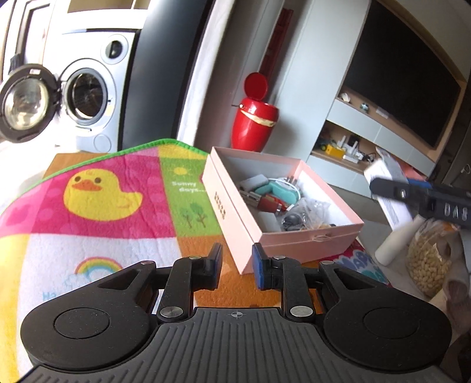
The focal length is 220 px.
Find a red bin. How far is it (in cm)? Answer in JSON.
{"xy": [255, 120], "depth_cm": 121.4}
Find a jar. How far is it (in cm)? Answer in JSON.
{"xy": [422, 246], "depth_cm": 50.7}
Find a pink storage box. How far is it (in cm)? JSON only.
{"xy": [306, 244], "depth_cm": 25.9}
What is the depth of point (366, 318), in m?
0.050
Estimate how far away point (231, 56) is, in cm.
119.7
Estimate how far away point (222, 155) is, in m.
0.368
